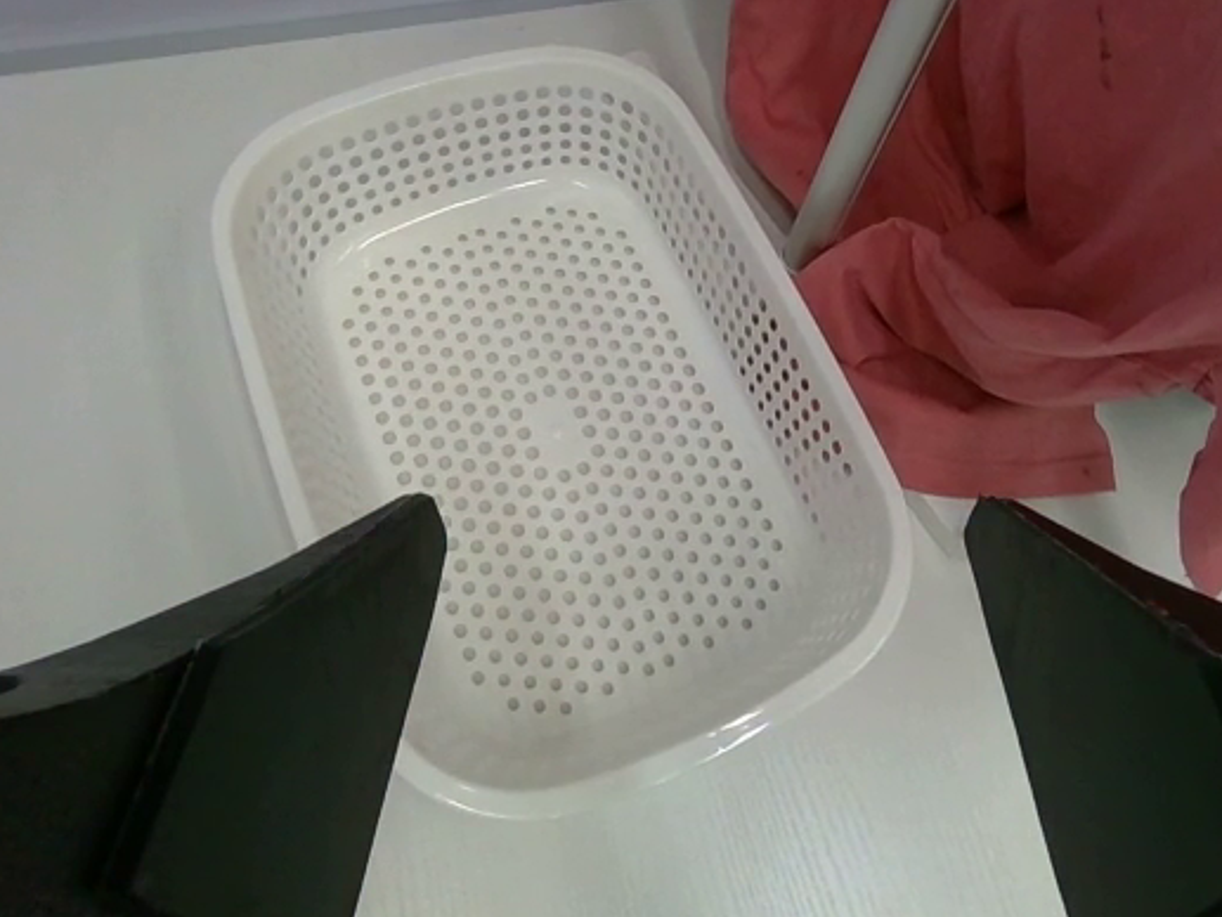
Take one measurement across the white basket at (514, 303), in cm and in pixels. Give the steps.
Physical size ~ 24.3 cm
Edges: (293, 528), (801, 304)
Size in pixels = sqrt((801 - 293)**2 + (528 - 304)**2) = 555 px
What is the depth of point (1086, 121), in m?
0.41
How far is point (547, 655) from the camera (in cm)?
43.7
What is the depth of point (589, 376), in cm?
50.2
